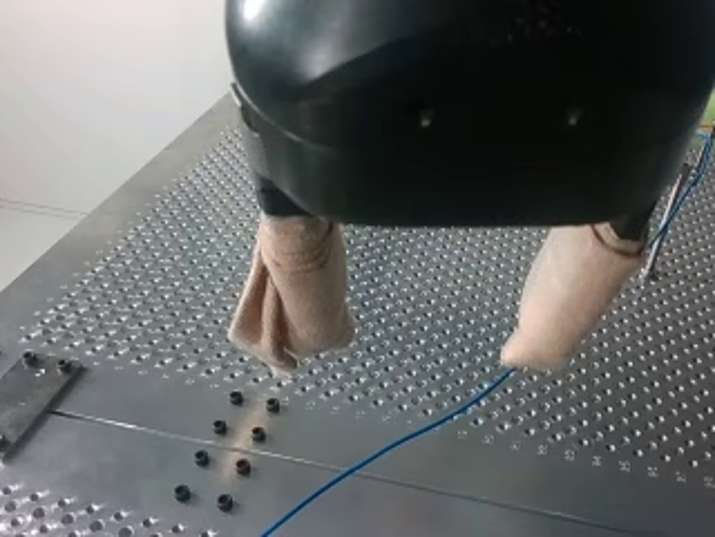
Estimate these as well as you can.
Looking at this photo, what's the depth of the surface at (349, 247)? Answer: 71.6 cm
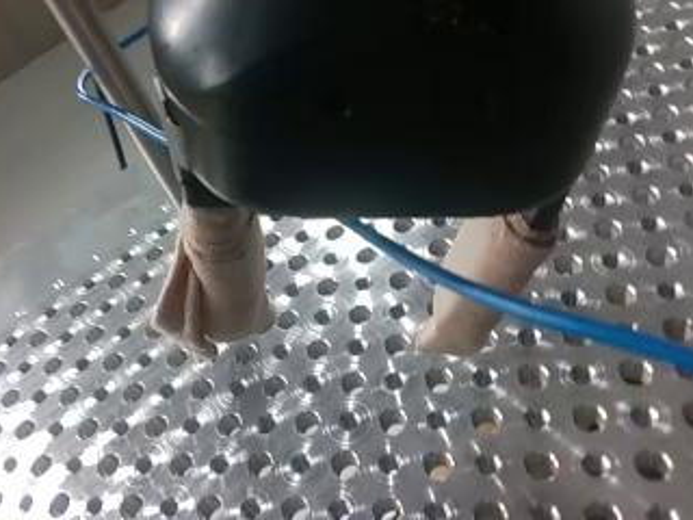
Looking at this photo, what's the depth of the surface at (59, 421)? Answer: 23.8 cm
